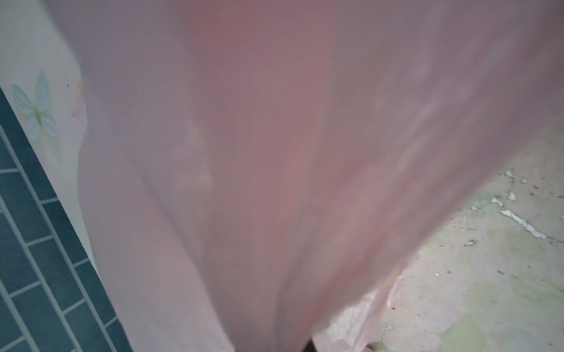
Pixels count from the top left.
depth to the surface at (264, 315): 3.5 inches
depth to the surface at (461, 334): 7.2 inches
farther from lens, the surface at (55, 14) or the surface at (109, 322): The surface at (109, 322)
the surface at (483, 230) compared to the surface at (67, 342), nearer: The surface at (483, 230)
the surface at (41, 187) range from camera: 15.4 inches
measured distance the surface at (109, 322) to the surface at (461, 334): 23.2 inches
